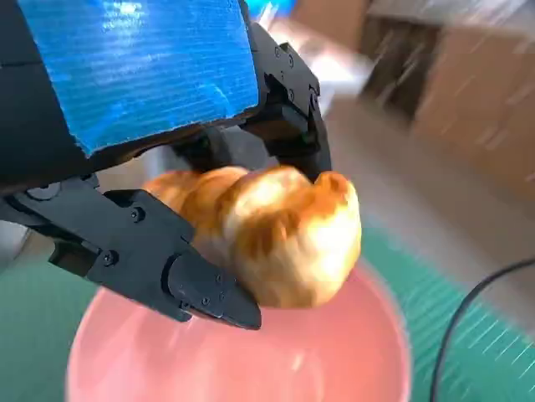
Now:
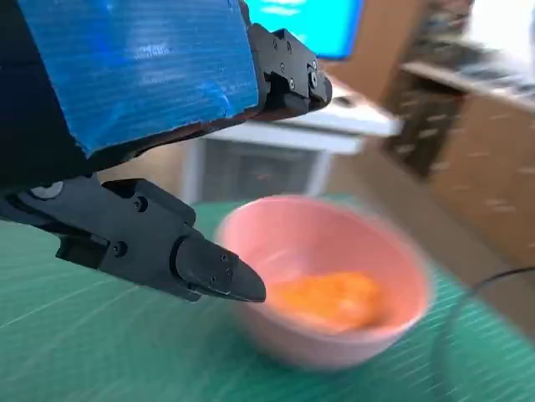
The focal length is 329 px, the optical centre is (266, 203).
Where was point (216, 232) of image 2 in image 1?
hidden
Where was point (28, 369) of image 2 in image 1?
out of view
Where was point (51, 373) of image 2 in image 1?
out of view
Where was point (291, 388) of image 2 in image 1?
out of view
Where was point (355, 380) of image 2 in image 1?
out of view
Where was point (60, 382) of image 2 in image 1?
out of view
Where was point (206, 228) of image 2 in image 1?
hidden
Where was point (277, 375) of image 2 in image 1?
out of view
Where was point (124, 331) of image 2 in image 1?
out of view
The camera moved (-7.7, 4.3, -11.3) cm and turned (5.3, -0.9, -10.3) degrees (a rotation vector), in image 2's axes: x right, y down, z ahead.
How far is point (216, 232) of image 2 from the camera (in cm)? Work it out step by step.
Same point in image 1: hidden, so can't triangulate
Depth: about 45.4 cm
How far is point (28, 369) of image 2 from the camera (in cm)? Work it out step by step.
Same point in image 1: out of view, so can't triangulate
Depth: about 25.1 cm
